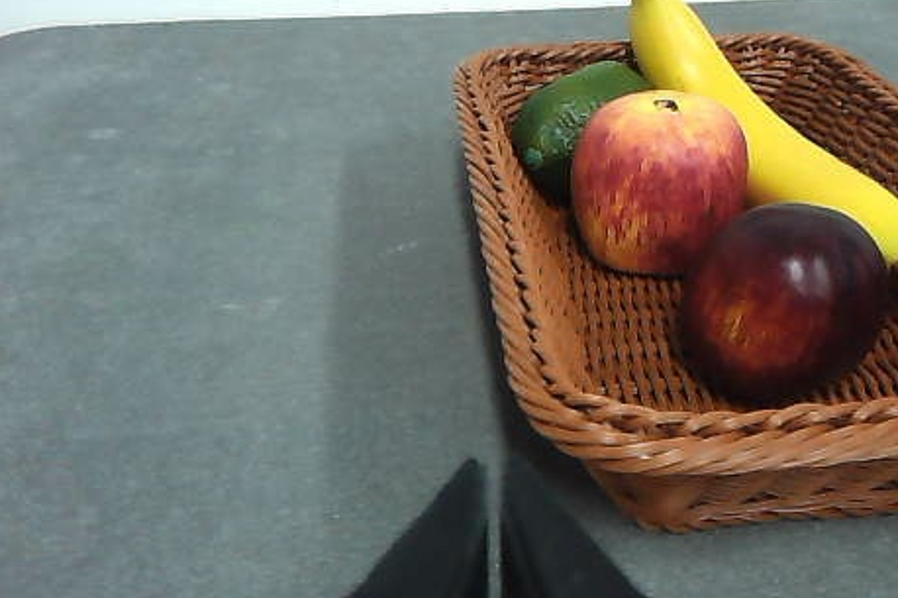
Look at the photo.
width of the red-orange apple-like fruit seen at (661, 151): 67 mm
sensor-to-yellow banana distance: 411 mm
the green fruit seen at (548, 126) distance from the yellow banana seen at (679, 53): 73 mm
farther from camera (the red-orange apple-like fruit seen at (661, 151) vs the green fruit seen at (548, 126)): the green fruit
